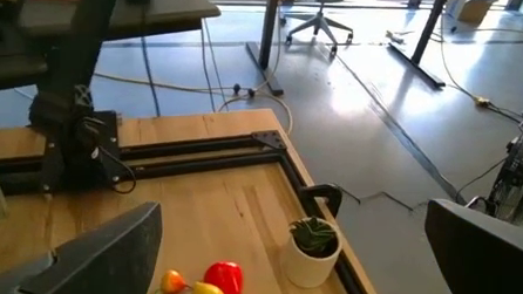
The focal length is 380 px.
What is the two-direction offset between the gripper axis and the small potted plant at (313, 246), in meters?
0.057 m right; 0.259 m down
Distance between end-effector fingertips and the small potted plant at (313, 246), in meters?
approx 0.443 m
